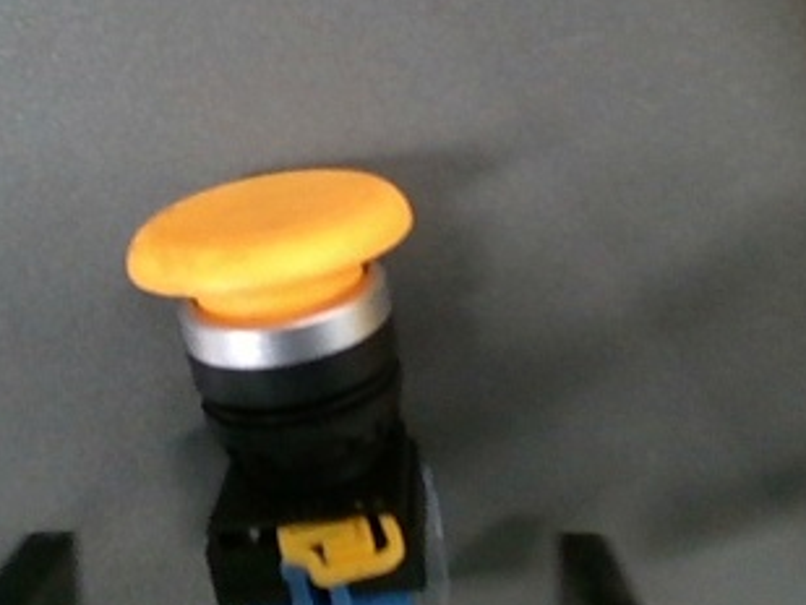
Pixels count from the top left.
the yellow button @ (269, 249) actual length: 3.8 centimeters
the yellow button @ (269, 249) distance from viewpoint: 13.0 centimeters
